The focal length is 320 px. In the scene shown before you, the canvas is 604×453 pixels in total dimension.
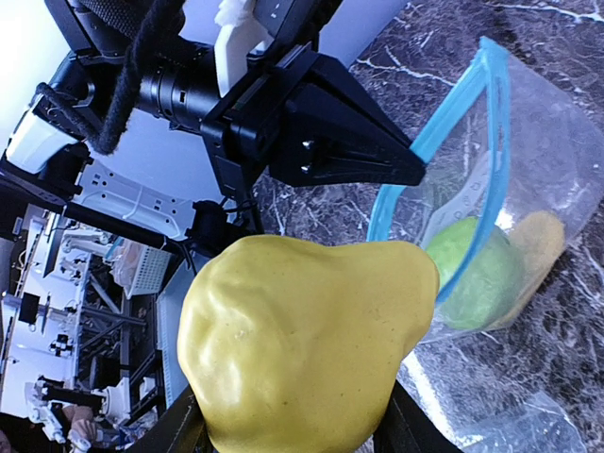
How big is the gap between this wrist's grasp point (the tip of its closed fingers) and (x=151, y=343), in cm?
333.0

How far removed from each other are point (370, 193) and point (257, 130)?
329 millimetres

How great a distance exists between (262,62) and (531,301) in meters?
0.29

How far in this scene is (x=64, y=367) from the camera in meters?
2.83

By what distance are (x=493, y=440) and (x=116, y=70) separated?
0.43m

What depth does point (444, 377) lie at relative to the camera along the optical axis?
0.28 metres

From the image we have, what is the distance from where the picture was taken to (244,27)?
0.385 feet

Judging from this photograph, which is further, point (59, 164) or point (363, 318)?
point (59, 164)

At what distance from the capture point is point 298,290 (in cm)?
8.2

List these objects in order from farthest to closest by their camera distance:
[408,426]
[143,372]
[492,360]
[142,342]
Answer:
[142,342] → [143,372] → [492,360] → [408,426]

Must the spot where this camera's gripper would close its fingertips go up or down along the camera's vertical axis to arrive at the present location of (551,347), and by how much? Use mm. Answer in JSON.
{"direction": "down", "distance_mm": 55}

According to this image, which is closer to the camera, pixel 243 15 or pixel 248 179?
pixel 243 15

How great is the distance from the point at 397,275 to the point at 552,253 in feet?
0.70

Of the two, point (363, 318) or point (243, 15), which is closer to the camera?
point (363, 318)

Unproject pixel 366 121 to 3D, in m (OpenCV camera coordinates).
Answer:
(0.036, -0.051, 0.148)

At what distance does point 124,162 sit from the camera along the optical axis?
65.0cm

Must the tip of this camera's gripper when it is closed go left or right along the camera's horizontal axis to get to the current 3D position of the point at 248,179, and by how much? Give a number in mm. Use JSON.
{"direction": "left", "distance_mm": 23}

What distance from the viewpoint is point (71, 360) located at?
2685mm

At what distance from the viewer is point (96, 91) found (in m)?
0.18

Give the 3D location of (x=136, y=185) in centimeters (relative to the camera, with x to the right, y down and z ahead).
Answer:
(-24.0, -6.4, 45.4)

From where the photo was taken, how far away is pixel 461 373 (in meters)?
0.27

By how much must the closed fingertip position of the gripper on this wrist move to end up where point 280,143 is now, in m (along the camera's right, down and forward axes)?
(-0.007, -0.094, 0.068)

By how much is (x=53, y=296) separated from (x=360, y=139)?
4.22 metres

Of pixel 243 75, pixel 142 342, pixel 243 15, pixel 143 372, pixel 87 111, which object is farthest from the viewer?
pixel 142 342

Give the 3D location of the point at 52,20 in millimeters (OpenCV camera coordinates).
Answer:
(-433, -371, 385)

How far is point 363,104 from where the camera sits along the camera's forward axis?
0.15 meters

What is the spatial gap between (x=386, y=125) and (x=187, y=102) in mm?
111
